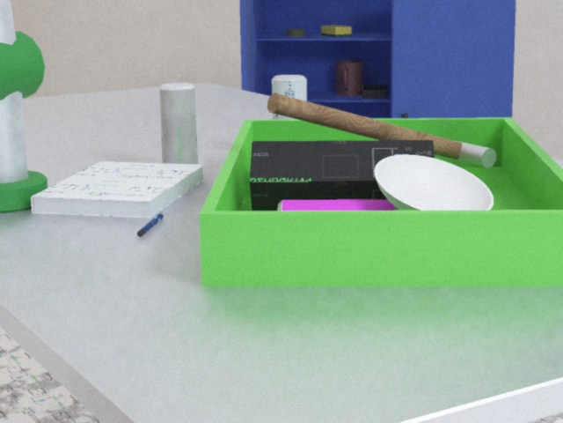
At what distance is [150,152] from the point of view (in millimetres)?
1854

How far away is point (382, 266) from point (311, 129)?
23.36 inches

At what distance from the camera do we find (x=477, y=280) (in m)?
1.121

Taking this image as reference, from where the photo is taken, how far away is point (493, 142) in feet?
5.506

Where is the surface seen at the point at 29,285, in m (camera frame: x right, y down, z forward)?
(-0.257, 0.076, 1.145)

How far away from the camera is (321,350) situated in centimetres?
95.4

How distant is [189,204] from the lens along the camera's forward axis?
148.6cm

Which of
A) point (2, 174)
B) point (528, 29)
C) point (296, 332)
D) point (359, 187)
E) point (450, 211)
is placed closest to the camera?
point (296, 332)

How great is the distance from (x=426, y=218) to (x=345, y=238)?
8.2cm

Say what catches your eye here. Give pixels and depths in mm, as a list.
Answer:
- book (119, 189): 1478 mm
- hammer (376, 129): 1454 mm

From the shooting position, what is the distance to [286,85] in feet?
5.595

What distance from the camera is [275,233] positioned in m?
1.118

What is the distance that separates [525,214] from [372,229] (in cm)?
15.1

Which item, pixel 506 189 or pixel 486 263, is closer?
pixel 486 263

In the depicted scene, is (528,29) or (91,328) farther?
(528,29)

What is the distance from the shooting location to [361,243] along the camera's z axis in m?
1.117

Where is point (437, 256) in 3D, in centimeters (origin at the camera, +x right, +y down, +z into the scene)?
(15.5, 4.5, 111.7)

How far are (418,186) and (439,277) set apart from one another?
7.31 inches
